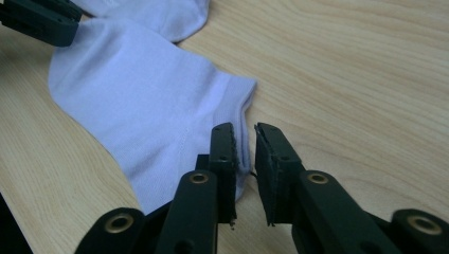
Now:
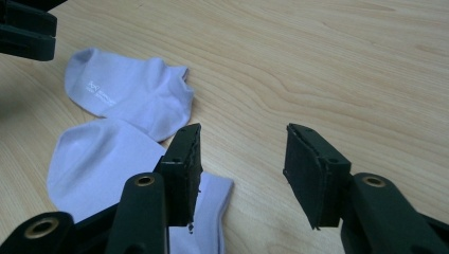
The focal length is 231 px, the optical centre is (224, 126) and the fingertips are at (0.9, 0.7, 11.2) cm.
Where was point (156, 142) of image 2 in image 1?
[168, 41]
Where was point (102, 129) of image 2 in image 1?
[106, 26]
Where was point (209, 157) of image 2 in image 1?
[228, 59]
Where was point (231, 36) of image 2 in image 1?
out of view
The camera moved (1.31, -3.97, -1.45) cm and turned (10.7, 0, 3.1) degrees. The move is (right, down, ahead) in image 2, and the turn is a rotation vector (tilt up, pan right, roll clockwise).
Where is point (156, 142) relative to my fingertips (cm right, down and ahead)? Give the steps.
Same point in image 1: (168, 41)
Lens distortion: small
With the camera's turn undone = (168, 41) rotated by (-10.7, 0, -3.1) degrees = (167, 90)
Disparity in y = 90 - 142 = -52 px
Pixels from centre = 90 - 126 = -36 px
Depth = (focal length * move down - pixels from centre * move ahead) / disparity = (231 * (-3.97) - (-36) * (-1.45)) / (-52) = (-917.07 - 52.2) / (-52) = -969.27 / (-52) = 18.6 cm
Right of the camera = (x - centre x) * depth / focal length = (156 - 224) * 18.6 / 231 = -5.5 cm
Down from the camera = (y - centre y) * depth / focal length = (142 - 126) * 18.6 / 231 = 1.3 cm
From the fingertips = (right, down, depth) - fingertips = (-5.5, 1.3, 18.6) - (0.9, 0.7, 11.2) = (-6.4, 0.6, 7.4) cm
Would the fingertips close on that exact spot? no
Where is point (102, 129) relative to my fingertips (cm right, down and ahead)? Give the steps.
Same point in image 1: (106, 26)
Lens distortion: small
With the camera's turn undone = (106, 26) rotated by (-10.7, 0, -3.1) degrees = (109, 80)
Disparity in y = 80 - 129 = -49 px
Pixels from centre = 80 - 126 = -46 px
Depth = (focal length * move down - pixels from centre * move ahead) / disparity = (231 * (-3.97) - (-46) * (-1.45)) / (-49) = (-917.07 - 66.7) / (-49) = -983.77 / (-49) = 20.1 cm
Right of the camera = (x - centre x) * depth / focal length = (102 - 224) * 20.1 / 231 = -10.6 cm
Down from the camera = (y - centre y) * depth / focal length = (129 - 126) * 20.1 / 231 = 0.3 cm
From the fingertips = (right, down, depth) - fingertips = (-10.6, 0.3, 20.1) - (0.9, 0.7, 11.2) = (-11.5, -0.4, 8.9) cm
Would the fingertips close on that exact spot? no
